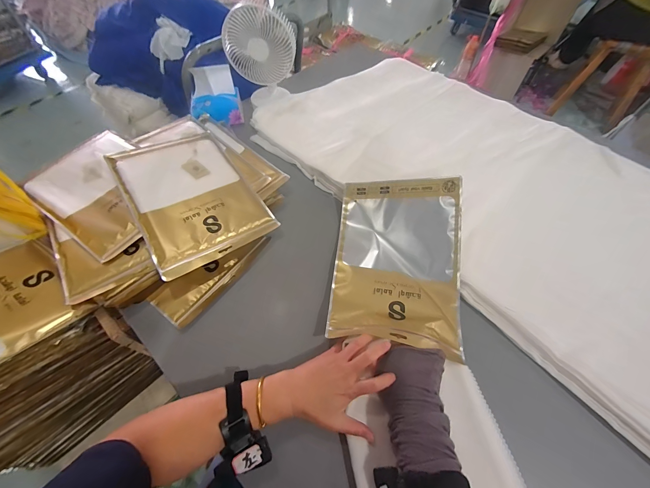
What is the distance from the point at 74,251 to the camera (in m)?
0.532

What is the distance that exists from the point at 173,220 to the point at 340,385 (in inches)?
17.41

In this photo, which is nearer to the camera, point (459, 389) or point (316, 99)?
point (459, 389)

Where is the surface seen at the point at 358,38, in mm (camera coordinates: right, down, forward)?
(189, -1150, 1569)

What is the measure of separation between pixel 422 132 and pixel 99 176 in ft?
2.695

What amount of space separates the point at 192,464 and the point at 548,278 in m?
0.647

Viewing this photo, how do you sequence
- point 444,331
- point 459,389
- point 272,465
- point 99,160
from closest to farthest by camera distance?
point 272,465 < point 459,389 < point 444,331 < point 99,160

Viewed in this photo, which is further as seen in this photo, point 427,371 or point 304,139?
point 304,139

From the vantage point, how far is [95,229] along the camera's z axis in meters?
0.552

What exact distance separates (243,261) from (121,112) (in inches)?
38.40

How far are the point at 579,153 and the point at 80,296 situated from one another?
3.773 feet

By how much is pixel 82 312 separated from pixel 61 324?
3.1 centimetres

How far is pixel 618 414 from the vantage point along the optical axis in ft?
1.355

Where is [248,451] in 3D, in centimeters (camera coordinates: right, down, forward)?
(-10.0, 27.0, 36.6)

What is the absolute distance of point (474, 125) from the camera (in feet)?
2.635

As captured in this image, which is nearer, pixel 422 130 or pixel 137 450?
pixel 137 450

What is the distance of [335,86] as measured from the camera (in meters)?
0.909

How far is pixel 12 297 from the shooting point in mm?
484

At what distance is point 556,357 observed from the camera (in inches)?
17.68

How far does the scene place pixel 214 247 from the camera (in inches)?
21.90

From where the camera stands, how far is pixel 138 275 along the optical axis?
20.73 inches

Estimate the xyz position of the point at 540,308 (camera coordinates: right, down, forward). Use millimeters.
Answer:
(391, 117, 511)

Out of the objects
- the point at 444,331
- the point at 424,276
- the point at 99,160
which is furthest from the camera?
the point at 99,160
